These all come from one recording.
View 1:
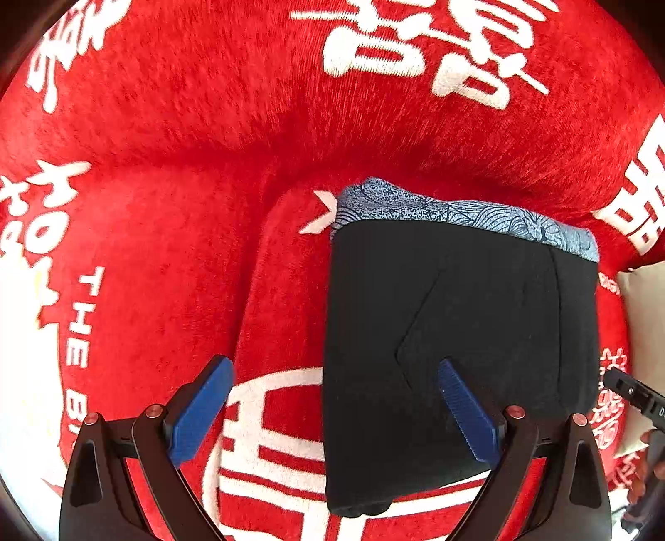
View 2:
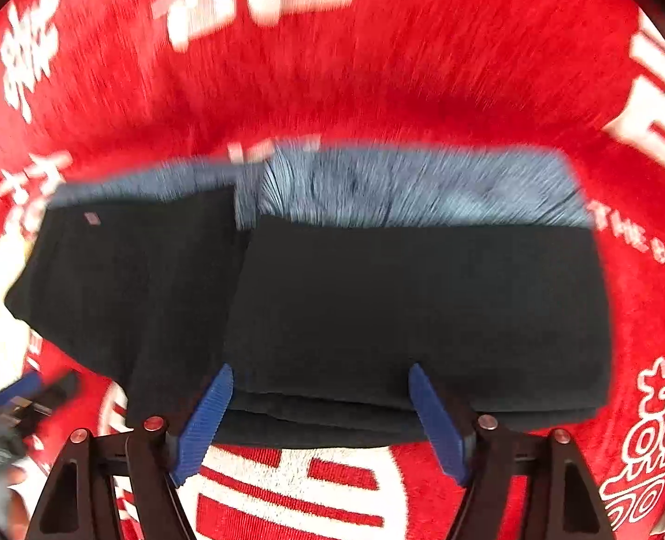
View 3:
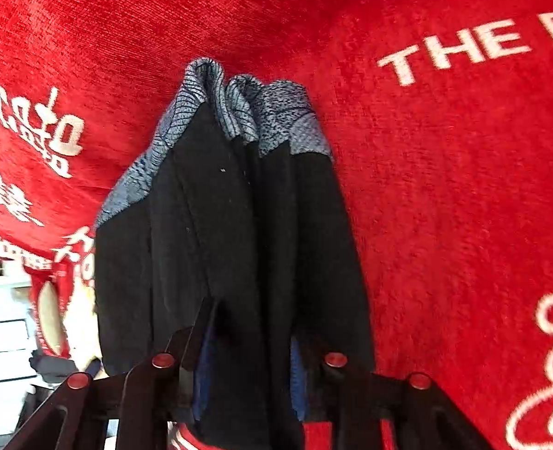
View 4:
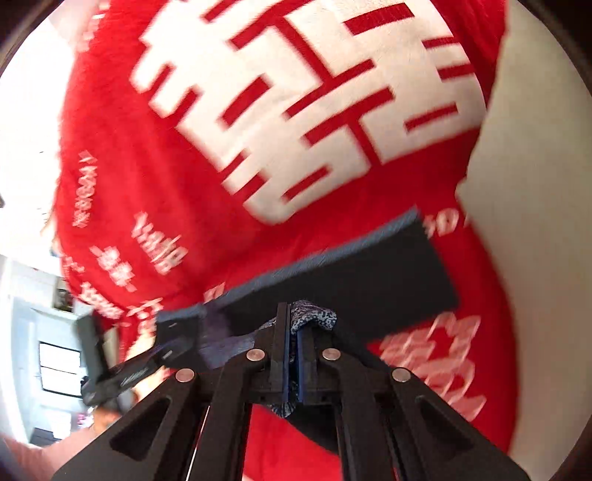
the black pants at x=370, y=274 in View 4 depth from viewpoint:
27.1 centimetres.
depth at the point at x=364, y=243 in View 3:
17.1 centimetres.
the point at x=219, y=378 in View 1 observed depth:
9.6 centimetres.
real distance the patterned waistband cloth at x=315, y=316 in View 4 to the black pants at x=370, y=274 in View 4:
19.3 centimetres.
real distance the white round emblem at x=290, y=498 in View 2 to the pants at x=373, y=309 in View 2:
13.0 centimetres.
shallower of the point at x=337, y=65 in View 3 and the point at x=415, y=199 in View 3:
The point at x=415, y=199 in View 3.
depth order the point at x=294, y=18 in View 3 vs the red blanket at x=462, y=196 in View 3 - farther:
The point at x=294, y=18 in View 3.
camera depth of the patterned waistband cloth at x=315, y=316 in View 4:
10.0 centimetres.
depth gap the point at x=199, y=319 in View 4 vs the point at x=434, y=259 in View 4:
27.3 centimetres.
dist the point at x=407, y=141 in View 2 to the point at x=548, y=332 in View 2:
19.2 centimetres.
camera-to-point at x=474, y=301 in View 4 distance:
17.9 centimetres.
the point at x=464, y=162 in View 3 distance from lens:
13.1 centimetres.
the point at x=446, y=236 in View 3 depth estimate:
13.7 centimetres.
